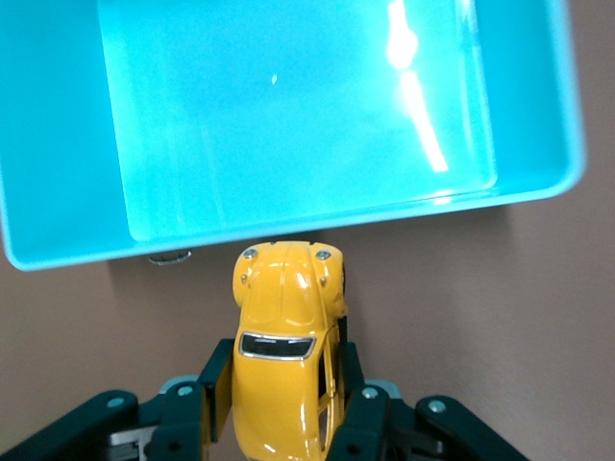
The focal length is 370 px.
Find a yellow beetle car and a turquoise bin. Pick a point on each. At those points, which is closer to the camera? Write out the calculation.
Yellow beetle car: at (286, 346), depth: about 14.0 cm
Turquoise bin: at (58, 134), depth: about 26.9 cm
Comparison: 14.0 < 26.9
Closer: yellow beetle car
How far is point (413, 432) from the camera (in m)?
0.105
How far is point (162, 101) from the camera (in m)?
0.311
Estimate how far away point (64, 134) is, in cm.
27.6
